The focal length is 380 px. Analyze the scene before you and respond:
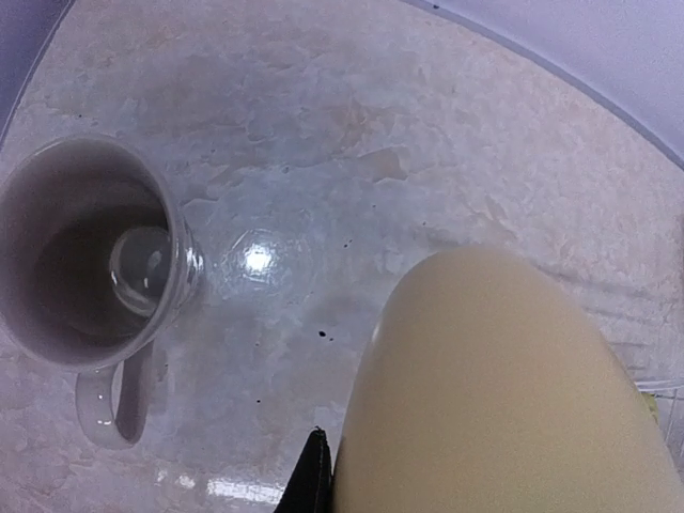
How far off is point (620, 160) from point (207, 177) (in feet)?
1.575

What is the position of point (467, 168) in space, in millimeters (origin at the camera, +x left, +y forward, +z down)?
(-111, 319, -79)

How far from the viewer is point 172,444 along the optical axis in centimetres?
23.8

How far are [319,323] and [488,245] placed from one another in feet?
0.534

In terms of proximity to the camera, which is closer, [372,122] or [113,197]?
[113,197]

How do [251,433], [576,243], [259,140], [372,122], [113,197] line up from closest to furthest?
[113,197]
[251,433]
[259,140]
[372,122]
[576,243]

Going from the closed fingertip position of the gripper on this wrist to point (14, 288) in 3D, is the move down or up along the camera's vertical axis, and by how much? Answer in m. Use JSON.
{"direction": "up", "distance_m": 0.038}

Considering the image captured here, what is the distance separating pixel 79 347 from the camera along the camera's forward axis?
13.0 centimetres

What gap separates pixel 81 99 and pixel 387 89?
26.3 cm

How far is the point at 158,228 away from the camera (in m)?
0.248

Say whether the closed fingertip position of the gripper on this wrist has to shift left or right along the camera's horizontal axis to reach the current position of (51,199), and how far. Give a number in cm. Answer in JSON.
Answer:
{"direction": "left", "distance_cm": 13.3}

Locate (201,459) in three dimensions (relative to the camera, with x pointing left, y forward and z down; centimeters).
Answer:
(10.6, 24.2, 15.1)

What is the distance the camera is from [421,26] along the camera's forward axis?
1.067 ft

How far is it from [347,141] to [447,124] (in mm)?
98

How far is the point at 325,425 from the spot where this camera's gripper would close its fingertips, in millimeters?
190

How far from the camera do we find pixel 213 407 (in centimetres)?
24.9

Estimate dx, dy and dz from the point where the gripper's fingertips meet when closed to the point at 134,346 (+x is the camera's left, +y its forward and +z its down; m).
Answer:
(0.077, 0.026, -0.018)

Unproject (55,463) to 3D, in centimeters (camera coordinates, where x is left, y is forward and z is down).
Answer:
(23.2, 20.9, 16.6)

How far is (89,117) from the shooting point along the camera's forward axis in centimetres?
24.2

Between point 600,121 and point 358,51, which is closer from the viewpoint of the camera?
point 358,51

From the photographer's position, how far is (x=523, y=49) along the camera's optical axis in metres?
0.369

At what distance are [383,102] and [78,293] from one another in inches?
10.69

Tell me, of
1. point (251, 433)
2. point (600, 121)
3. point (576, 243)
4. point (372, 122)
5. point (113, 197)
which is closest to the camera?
point (113, 197)

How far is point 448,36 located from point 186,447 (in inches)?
17.34

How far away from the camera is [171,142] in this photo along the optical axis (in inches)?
10.18

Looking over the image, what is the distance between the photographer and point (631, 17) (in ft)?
0.894

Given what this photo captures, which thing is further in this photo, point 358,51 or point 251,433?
point 358,51
